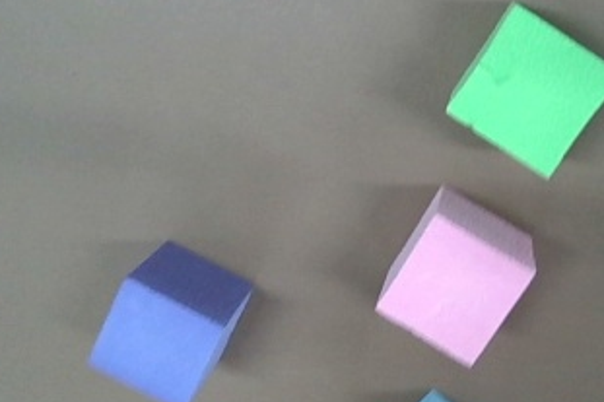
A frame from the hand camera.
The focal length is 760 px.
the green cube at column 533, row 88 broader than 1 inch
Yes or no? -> Yes
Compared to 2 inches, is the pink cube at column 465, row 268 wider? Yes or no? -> Yes
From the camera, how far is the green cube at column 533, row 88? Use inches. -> It's about 13.9 inches away.
